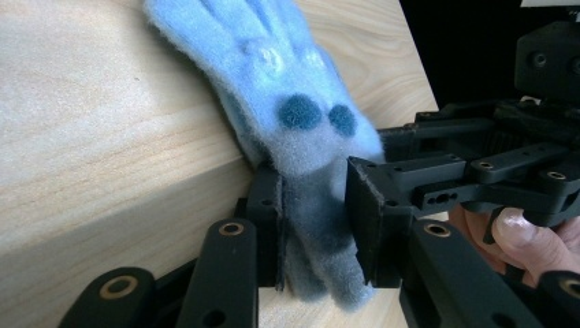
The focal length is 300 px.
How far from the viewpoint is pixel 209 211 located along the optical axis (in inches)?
3.59

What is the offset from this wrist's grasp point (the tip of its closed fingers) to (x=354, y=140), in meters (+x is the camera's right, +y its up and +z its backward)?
(0.017, 0.018, -0.010)

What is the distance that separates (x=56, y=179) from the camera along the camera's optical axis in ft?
0.211

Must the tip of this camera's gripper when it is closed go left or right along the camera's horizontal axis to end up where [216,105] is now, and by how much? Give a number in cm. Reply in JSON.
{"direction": "left", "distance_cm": 3.5}

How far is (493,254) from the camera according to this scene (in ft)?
0.572

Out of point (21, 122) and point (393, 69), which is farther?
point (393, 69)

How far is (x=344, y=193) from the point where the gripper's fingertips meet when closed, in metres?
0.012

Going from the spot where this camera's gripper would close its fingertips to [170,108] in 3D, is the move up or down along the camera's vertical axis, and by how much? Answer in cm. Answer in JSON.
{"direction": "up", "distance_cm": 2.4}

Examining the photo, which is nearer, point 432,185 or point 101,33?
point 101,33

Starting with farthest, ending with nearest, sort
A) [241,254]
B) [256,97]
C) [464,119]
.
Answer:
1. [464,119]
2. [256,97]
3. [241,254]

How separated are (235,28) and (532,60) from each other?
0.152 meters

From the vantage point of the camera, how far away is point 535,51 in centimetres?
14.9

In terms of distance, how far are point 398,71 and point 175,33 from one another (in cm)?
25.3

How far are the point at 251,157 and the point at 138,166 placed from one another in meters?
0.038

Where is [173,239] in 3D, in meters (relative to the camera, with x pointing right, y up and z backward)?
(-0.032, -0.021, -0.080)

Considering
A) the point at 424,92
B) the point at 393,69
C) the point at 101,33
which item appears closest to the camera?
the point at 101,33

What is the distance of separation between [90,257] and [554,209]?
0.527 feet

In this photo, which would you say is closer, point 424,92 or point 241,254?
point 241,254

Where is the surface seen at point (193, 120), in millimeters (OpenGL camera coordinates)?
(-31, 14, -95)

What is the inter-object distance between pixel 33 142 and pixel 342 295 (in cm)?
9.8

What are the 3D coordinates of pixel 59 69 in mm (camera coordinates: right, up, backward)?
(-55, 23, -70)

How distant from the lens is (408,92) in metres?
0.299

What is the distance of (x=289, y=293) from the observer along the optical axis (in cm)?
10.7

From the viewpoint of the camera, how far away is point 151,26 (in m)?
0.092

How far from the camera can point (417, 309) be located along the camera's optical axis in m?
0.064

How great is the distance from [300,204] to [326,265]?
2.3 cm

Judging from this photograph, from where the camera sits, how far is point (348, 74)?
0.197m
